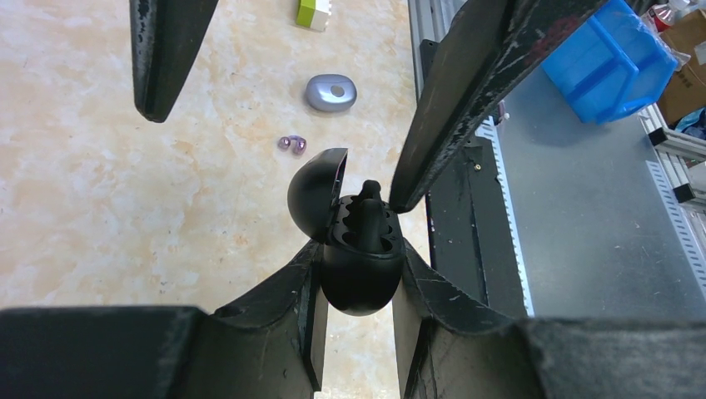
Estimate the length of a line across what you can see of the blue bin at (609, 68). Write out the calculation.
Actual size ~ 18.8 cm
Edges: (570, 105), (651, 34)
Apparent size = sqrt((651 - 570)**2 + (105 - 34)**2) = 108 px
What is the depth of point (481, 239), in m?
0.441
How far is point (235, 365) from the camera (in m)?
0.046
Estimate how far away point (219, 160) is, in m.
0.372
